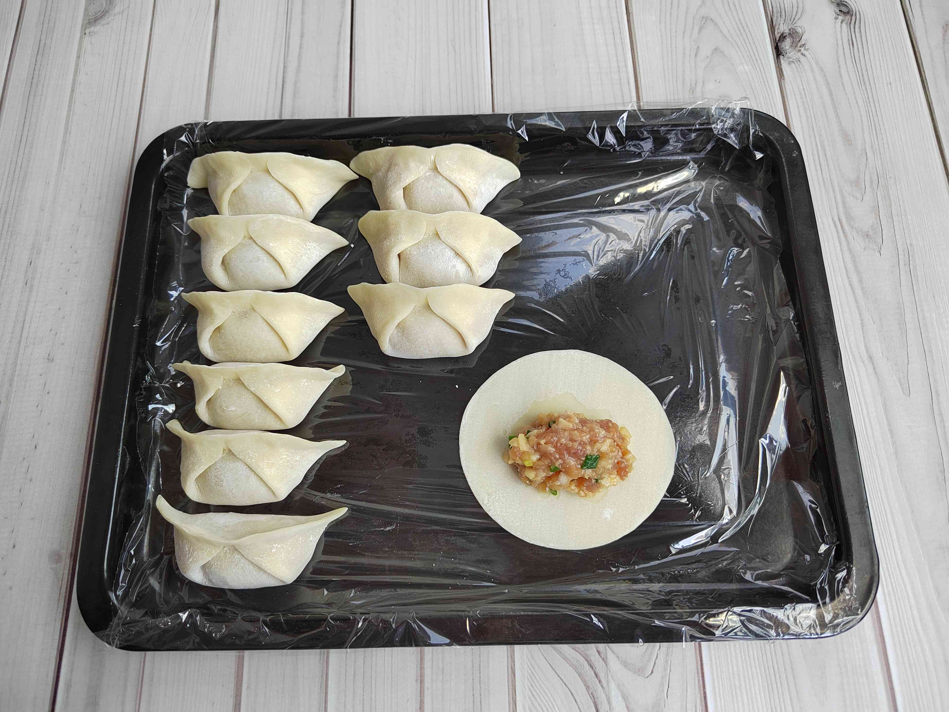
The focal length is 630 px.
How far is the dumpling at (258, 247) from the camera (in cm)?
33.8
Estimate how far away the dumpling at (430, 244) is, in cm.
33.8
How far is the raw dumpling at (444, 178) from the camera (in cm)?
35.0
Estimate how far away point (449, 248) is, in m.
0.322
